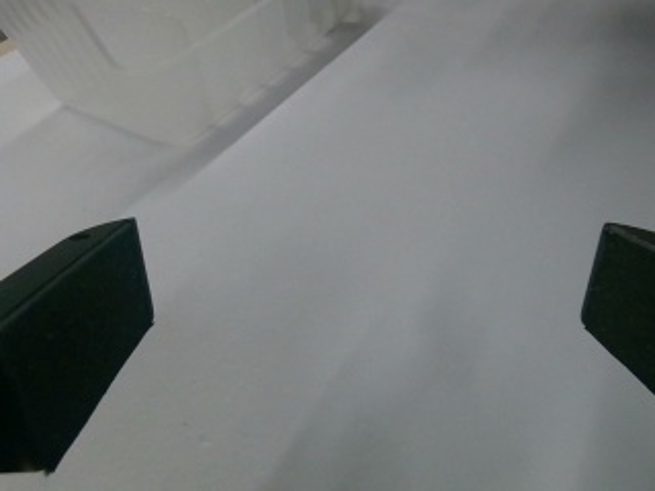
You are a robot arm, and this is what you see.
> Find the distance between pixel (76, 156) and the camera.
Approx. 268 millimetres
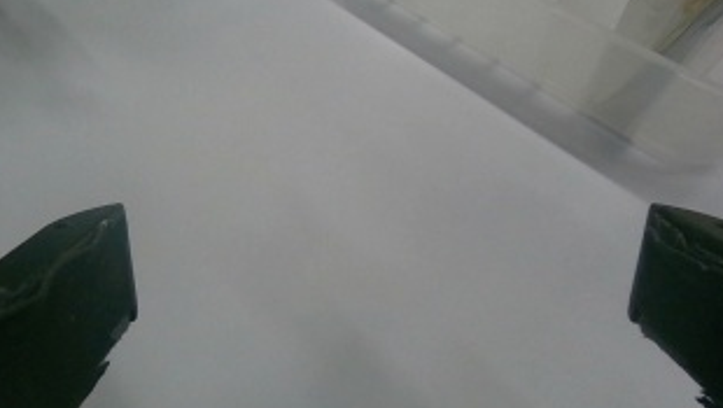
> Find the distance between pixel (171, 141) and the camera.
Approx. 241 millimetres
